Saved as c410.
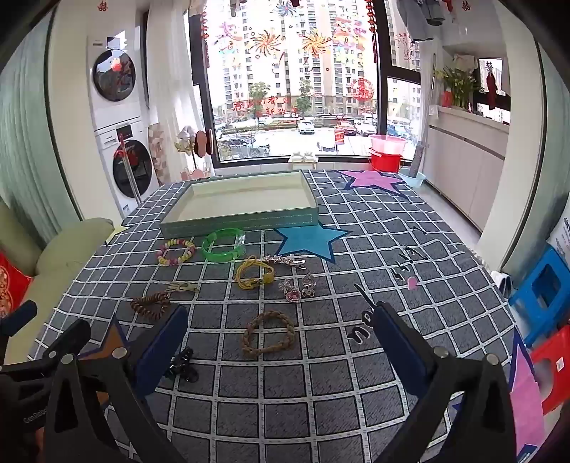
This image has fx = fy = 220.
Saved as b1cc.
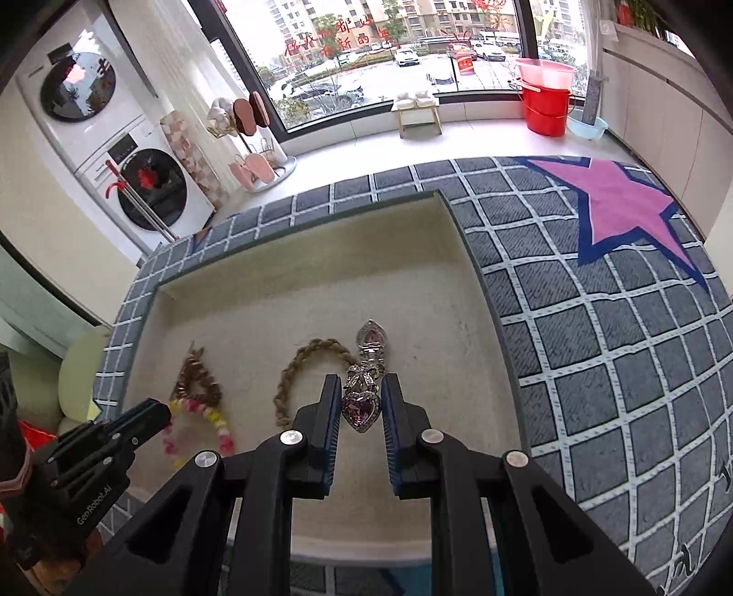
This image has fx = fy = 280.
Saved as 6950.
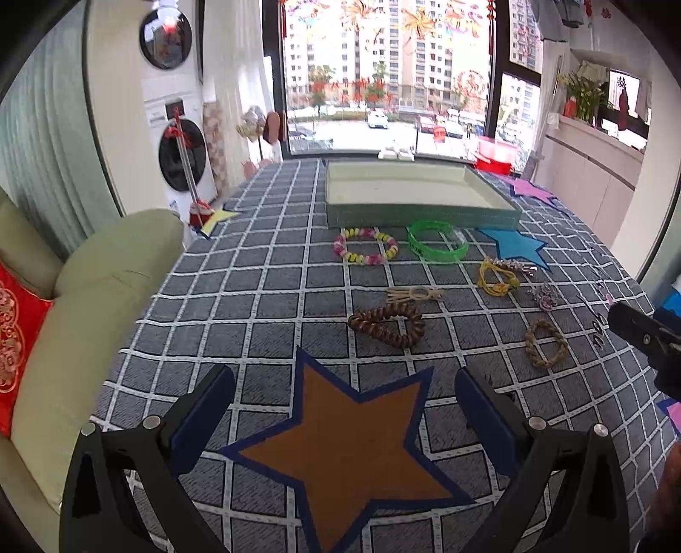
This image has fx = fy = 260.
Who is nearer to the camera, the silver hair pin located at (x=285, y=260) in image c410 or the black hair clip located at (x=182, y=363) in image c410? black hair clip
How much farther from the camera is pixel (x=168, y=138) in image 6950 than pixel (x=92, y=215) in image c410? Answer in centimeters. 24.1
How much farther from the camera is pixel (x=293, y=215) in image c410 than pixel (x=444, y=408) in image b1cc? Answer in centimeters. 22.6
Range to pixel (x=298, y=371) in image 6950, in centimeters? 18.6
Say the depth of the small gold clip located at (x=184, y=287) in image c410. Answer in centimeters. 27.3
